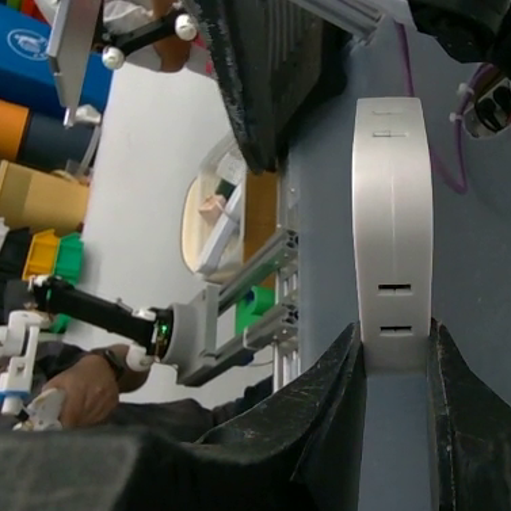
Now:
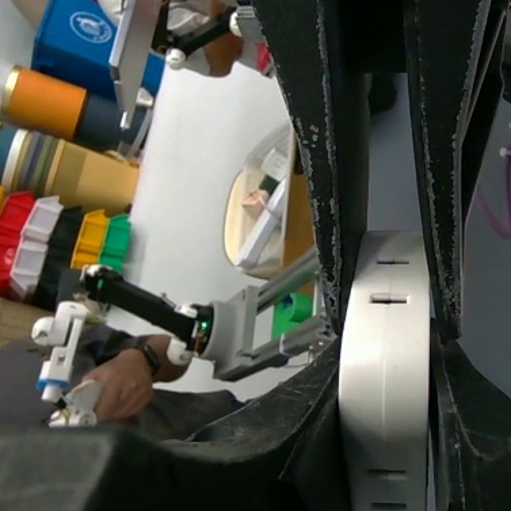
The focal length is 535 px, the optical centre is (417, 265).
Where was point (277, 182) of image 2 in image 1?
[233, 186]
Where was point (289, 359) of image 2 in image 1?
[254, 355]
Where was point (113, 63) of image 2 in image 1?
[51, 53]
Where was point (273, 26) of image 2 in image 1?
moved
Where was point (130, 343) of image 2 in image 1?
[86, 353]
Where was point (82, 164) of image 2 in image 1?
[27, 185]
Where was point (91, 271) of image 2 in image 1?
[39, 281]
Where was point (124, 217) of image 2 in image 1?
[75, 236]
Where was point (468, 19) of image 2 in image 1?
moved
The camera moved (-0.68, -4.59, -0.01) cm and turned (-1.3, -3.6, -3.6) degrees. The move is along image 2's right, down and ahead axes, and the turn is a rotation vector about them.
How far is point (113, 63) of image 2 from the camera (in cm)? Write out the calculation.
Match in image 1: (51, 53)
Lens distortion: too large to triangulate
Estimated depth ≈ 66.4 cm
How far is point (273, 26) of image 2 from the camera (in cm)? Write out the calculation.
Match in image 1: it moved, so can't triangulate
Estimated depth ≈ 9.7 cm
